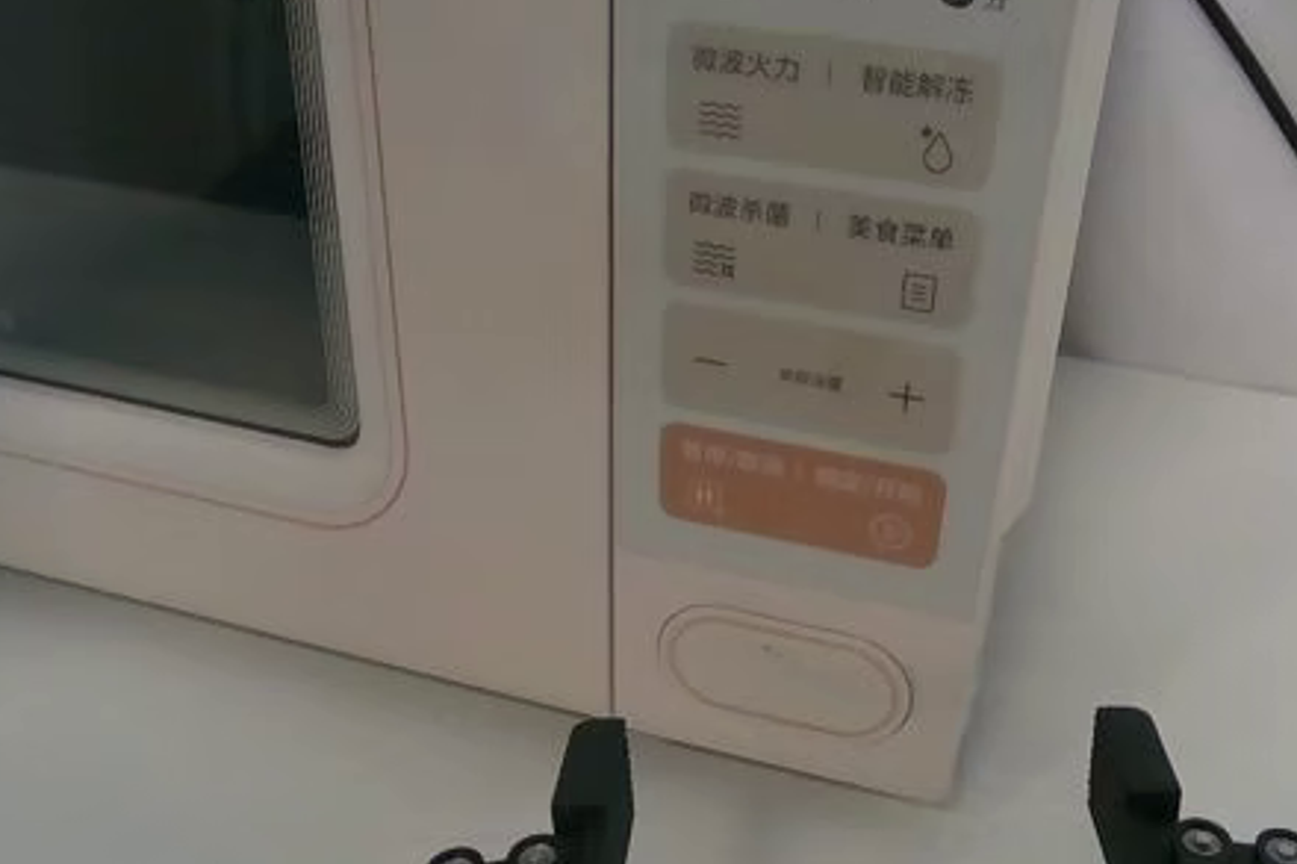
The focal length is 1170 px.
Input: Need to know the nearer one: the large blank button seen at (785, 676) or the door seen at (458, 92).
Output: door
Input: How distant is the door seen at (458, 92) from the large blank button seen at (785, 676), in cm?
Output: 13.7
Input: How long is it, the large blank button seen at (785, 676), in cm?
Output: 5.5
